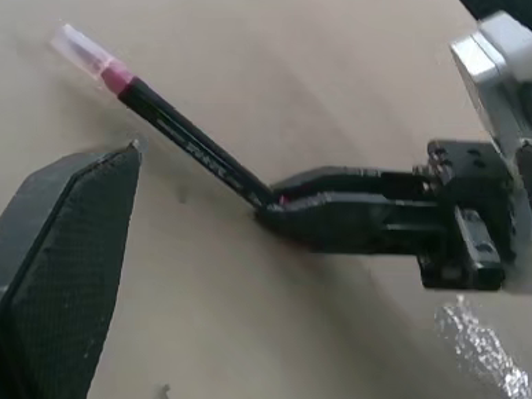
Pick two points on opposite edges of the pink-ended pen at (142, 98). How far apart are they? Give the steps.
Physical size ≈ 11.2 cm
Edge pixels: (58, 31), (271, 202)
Apparent size = √((271 − 58)² + (202 − 31)²) = 273 px
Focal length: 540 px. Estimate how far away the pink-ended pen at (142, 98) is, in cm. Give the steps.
Depth = focal length × physical size / apparent size = 540 × 11.2 / 273 = 22.2 cm
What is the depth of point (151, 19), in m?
0.258
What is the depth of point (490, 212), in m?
0.210
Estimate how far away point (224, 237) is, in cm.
21.1
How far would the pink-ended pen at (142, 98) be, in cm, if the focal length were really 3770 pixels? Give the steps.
Depth = focal length × physical size / apparent size = 3770 × 11.2 / 273 = 154.7 cm
